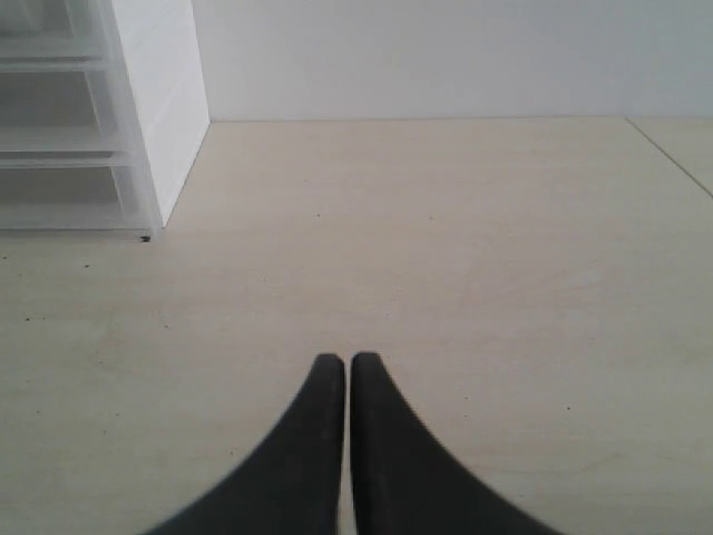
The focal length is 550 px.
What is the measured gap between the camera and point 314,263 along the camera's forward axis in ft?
1.440

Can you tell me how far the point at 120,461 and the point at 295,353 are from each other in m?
0.116

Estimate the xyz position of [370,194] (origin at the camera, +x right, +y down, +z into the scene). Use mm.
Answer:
(15, -48, 530)

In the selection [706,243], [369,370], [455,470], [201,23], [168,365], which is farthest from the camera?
[201,23]

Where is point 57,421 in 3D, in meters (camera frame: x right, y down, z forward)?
(-0.169, 0.101, 0.316)

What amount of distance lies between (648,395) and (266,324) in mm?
245

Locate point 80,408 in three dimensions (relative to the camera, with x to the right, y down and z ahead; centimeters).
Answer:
(-16.0, 9.6, 32.4)

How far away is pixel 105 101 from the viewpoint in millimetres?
406

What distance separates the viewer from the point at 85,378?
342mm

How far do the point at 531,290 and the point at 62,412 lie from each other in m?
0.322

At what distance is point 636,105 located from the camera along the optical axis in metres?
0.670

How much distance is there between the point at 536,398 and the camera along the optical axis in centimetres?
33.1

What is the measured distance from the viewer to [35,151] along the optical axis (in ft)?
1.404

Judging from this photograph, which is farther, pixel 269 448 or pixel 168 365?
pixel 168 365

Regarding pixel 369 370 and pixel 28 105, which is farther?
pixel 28 105

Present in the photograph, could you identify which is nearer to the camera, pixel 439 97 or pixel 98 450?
pixel 98 450

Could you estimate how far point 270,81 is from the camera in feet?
2.100

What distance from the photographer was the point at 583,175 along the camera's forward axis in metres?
0.564

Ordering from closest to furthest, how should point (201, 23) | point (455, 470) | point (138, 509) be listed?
1. point (455, 470)
2. point (138, 509)
3. point (201, 23)

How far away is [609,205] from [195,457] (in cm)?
41.7

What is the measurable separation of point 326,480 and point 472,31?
0.617 meters

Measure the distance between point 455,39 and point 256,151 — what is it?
0.831ft

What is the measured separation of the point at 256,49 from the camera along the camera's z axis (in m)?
0.618
